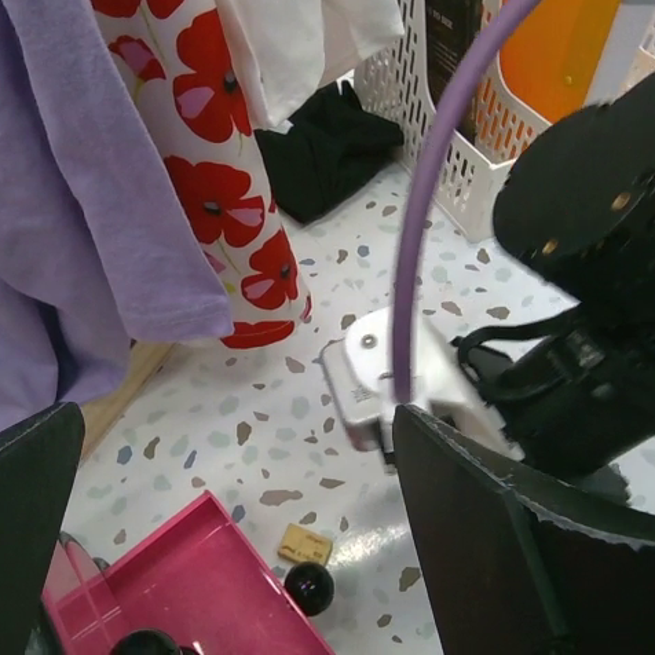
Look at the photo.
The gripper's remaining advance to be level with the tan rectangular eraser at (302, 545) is 2.0 inches.
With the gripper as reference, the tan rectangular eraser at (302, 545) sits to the right.
